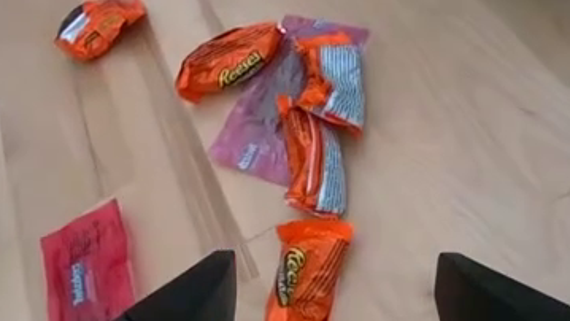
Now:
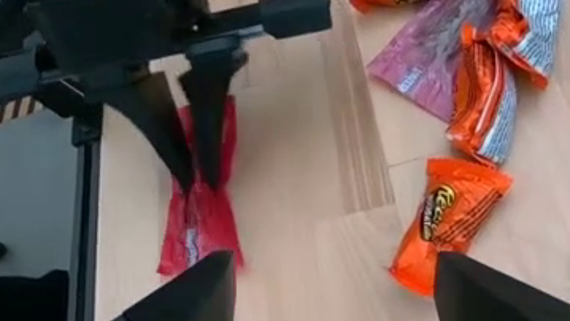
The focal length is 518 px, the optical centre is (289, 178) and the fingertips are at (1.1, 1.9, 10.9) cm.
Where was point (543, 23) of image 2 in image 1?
[347, 79]
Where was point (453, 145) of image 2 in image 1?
[294, 208]
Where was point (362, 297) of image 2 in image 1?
out of view
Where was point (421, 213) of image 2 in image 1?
[276, 281]
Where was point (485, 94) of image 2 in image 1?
[309, 155]
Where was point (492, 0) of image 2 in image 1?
[303, 68]
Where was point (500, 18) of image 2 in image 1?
[309, 83]
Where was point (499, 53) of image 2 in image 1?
[312, 115]
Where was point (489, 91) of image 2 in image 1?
[312, 151]
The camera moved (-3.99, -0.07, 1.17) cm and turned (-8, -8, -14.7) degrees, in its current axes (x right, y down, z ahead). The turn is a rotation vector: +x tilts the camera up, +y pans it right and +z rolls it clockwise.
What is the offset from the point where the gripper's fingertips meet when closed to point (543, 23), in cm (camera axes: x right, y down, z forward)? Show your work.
In image 1: (347, 79)
Lens distortion: small
Without the rotation = (347, 79) rotated by (8, 8, 14.7) degrees = (459, 27)
Disparity in x = 459 - 543 = -84 px
Pixels from centre = 459 - 289 = 170 px
Depth = (focal length * move right - pixels from centre * move ahead) / disparity = (518 * (-3.99) - 170 * 1.17) / (-84) = (-2066.82 - 198.9) / (-84) = -2265.72 / (-84) = 27.0 cm
Right of the camera ~ 13.4 cm
Down from the camera ~ -8.2 cm
Offset = (right, down, depth) - fingertips = (13.4, -8.2, 27.0) - (1.1, 1.9, 10.9) = (12.3, -10.1, 16.1) cm
Between the fingers? no
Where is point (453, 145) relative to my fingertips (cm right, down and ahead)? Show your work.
In image 1: (294, 208)
Lens distortion: small
Without the rotation = (294, 208) rotated by (8, 8, 14.7) degrees = (368, 146)
Disparity in x = 368 - 453 = -85 px
Pixels from centre = 368 - 289 = 79 px
Depth = (focal length * move right - pixels from centre * move ahead) / disparity = (518 * (-3.99) - 79 * 1.17) / (-85) = (-2066.82 - 92.43) / (-85) = -2159.25 / (-85) = 25.4 cm
Right of the camera = (x - centre x) * depth / focal length = (453 - 289) * 25.4 / 518 = 8.0 cm
Down from the camera = (y - centre y) * depth / focal length = (145 - 178) * 25.4 / 518 = -1.6 cm
Offset = (right, down, depth) - fingertips = (8.0, -1.6, 25.4) - (1.1, 1.9, 10.9) = (6.9, -3.5, 14.5) cm
Between the fingers? no
